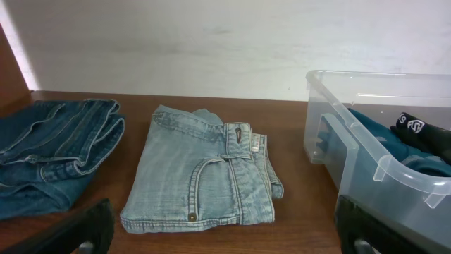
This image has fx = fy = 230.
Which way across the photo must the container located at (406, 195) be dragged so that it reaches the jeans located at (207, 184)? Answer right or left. left
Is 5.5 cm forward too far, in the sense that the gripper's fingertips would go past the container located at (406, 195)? No
